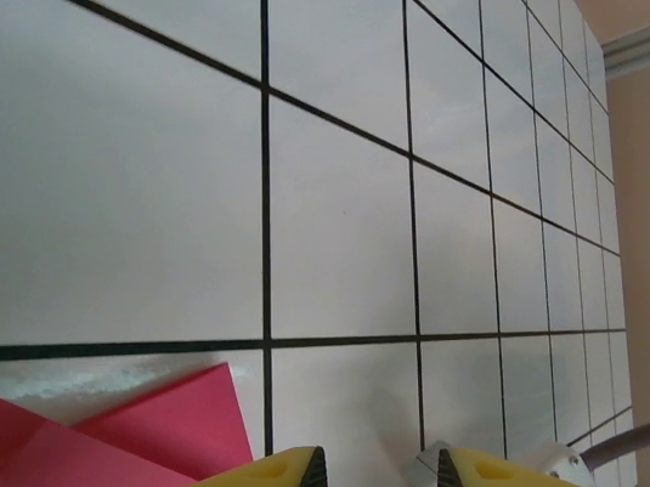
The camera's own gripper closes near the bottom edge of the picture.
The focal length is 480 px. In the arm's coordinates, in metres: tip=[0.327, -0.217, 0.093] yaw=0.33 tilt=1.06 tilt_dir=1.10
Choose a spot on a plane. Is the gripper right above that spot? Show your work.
Plane: at (123, 449)
Where the gripper would land: (166, 439)
Error right in the image ≈ -0.012 m
Error up in the image ≈ -0.001 m
Image right, in the arm's axes = (cos(yaw), sin(yaw)) = (cos(0.33), sin(0.33)) = (0.946, 0.324)
Image up, in the arm's axes = (-sin(yaw), cos(yaw)) = (-0.324, 0.946)
Move = error right × image right + error up × image up = -0.012 × (0.946, 0.324) + (-0.001) × (-0.324, 0.946) = (-0.011, -0.005) m
Target = tip + move = (0.327, -0.217) + (-0.011, -0.005) = (0.316, -0.222) m
Distance to move = √((-0.011)² + (-0.005)²) = 0.012 m
Lined up (within 0.02 m)? 0.012 < 0.02, so yes
